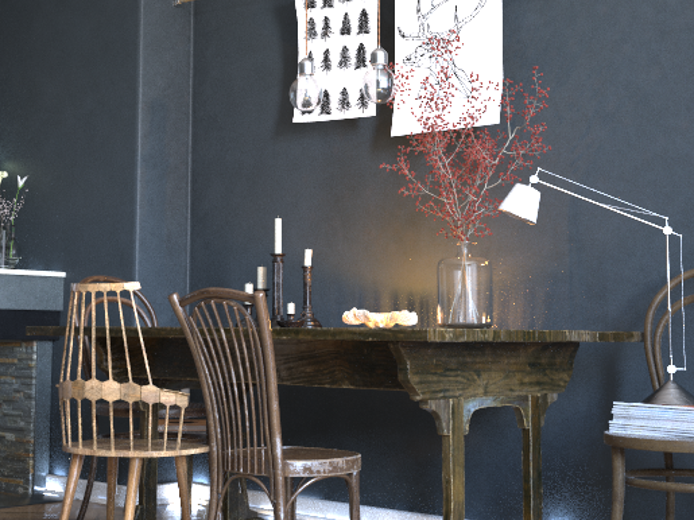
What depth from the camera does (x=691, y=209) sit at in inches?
148

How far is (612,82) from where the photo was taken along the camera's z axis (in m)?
3.93

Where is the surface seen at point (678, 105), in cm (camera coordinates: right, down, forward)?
(102, -48, 379)

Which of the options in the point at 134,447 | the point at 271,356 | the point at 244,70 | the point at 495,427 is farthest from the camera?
the point at 244,70

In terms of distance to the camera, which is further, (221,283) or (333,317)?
(221,283)

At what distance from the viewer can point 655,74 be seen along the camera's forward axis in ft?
12.6

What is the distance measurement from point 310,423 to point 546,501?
1.05 metres

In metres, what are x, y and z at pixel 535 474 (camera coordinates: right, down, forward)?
(0.53, 0.61, 3.49)

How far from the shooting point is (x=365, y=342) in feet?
10.7

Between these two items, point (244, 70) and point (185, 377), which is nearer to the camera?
point (185, 377)

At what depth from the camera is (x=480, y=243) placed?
423cm

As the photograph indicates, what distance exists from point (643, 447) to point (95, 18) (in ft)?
10.5

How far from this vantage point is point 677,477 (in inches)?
148

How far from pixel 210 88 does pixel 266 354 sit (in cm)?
251

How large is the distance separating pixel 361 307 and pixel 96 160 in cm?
144

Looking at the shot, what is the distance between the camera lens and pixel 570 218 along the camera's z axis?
4.01 meters

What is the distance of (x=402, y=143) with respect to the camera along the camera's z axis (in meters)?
4.47

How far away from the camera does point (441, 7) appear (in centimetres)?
426

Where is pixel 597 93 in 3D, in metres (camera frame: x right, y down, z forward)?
(0.82, -0.55, 3.97)

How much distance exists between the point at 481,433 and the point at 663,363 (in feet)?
2.32

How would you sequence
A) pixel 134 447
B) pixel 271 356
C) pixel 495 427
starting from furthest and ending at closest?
pixel 495 427 > pixel 134 447 > pixel 271 356

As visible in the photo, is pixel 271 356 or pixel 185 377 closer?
pixel 271 356

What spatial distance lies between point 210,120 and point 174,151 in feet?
0.68
